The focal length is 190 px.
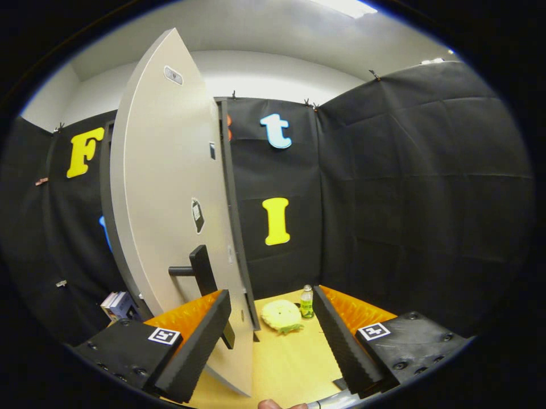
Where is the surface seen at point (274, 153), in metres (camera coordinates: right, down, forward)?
(0.012, -0.335, 1.022)

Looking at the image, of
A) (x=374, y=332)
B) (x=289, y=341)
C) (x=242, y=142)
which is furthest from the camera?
(x=242, y=142)

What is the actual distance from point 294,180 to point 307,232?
14.42 inches

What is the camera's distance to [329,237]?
110.5cm

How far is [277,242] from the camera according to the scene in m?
1.025

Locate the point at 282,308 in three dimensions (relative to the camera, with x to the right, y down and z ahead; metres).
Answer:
(0.039, 0.461, 0.614)

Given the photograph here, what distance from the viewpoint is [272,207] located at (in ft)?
3.332

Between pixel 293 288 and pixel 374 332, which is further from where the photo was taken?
pixel 293 288

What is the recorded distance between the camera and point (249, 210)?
968 millimetres

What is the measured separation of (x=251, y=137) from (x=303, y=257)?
866 millimetres

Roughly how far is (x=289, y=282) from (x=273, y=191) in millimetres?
641

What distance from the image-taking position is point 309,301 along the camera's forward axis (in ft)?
1.988

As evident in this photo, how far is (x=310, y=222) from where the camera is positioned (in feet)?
3.629

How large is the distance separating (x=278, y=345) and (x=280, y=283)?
575mm

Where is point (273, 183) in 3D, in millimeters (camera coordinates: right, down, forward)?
(5, -131, 1019)

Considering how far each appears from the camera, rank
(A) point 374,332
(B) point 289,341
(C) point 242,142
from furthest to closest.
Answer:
1. (C) point 242,142
2. (B) point 289,341
3. (A) point 374,332

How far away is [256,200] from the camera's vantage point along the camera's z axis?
38.64 inches

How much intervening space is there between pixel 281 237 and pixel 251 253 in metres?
0.198

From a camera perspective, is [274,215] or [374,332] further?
[274,215]

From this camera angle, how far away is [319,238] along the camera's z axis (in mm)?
1132

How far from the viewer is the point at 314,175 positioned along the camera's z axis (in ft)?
3.662

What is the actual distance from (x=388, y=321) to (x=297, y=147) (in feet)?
3.662

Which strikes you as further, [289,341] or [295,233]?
[295,233]
